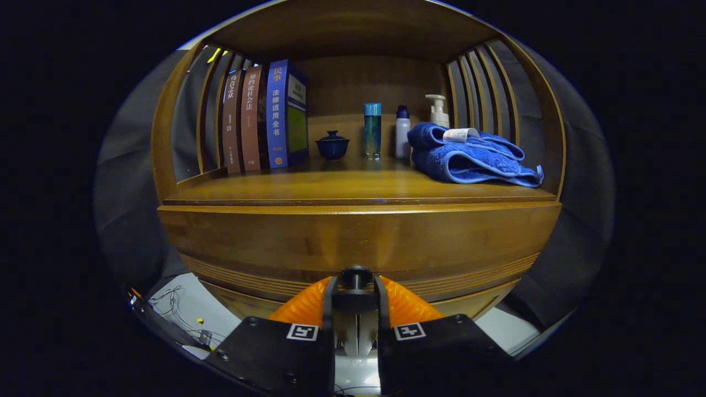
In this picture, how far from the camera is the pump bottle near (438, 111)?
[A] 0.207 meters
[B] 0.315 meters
B
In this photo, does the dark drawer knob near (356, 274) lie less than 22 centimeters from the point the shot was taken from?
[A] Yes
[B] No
A
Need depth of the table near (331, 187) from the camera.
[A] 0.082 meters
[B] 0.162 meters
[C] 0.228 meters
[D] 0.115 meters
B
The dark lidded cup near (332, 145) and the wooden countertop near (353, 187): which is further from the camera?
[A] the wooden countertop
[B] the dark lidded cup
B
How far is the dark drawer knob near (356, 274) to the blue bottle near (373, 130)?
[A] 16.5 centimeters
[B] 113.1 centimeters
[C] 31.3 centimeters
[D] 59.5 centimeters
C
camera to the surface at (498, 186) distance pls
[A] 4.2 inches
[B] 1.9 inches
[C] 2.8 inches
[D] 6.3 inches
D
